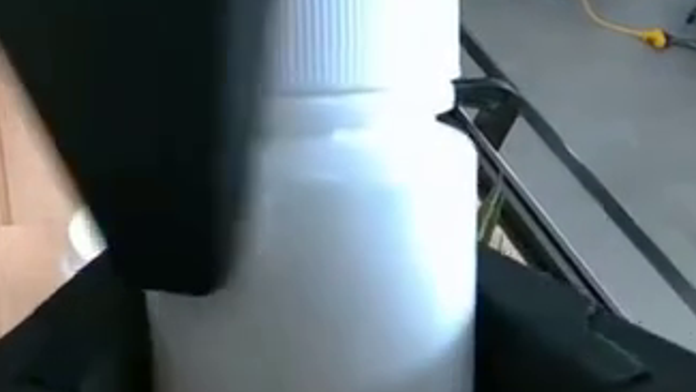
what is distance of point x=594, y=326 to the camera 7.6 centimeters
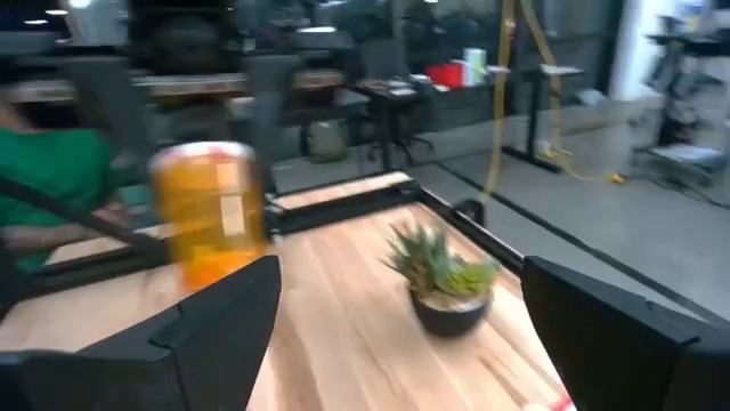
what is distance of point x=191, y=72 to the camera 21.0 centimeters
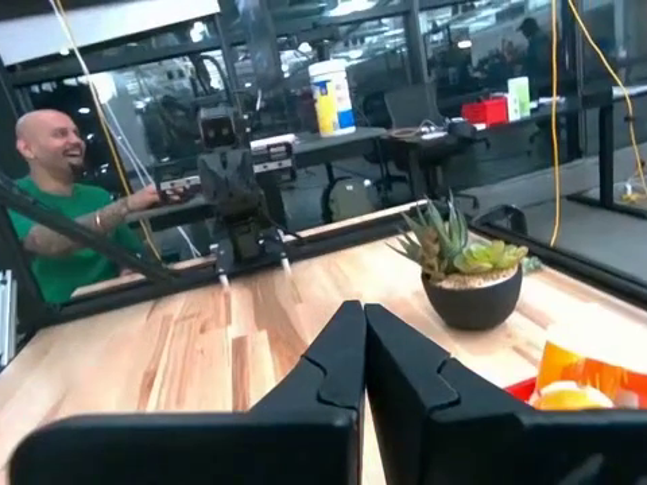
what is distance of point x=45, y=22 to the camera 308.2 centimeters
